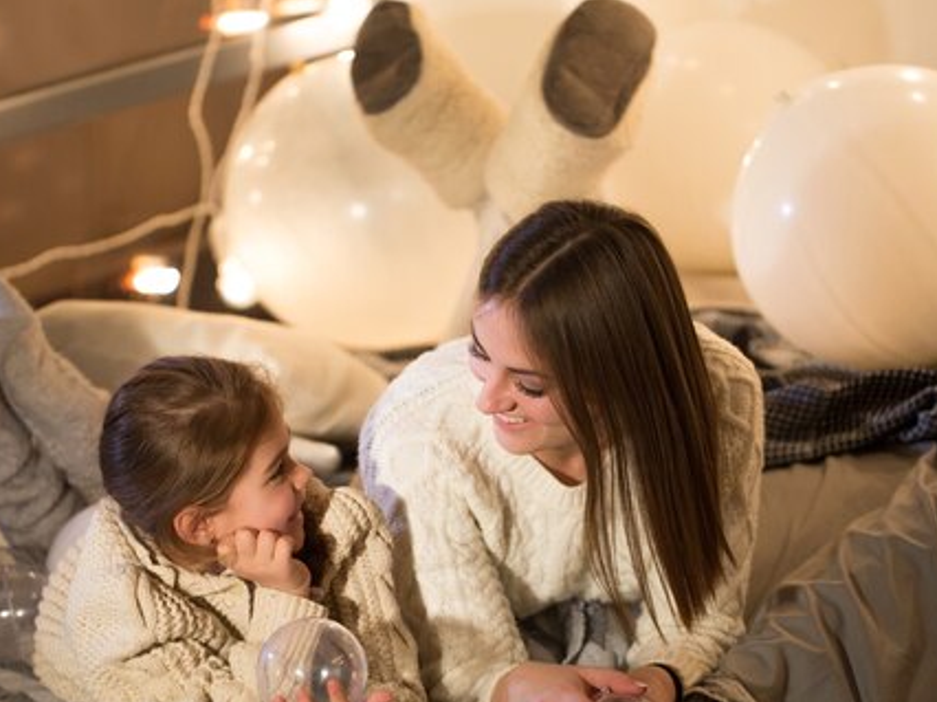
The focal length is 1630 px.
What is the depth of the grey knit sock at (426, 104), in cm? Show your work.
Endpoints: (354, 42), (485, 196)
True size ≈ 31.5 cm
Size in pixels = √((485 − 354)² + (196 − 42)²) = 202 px
Depth = focal length × true size / size in pixels = 1630 × 31.5 / 202 = 254.2 cm
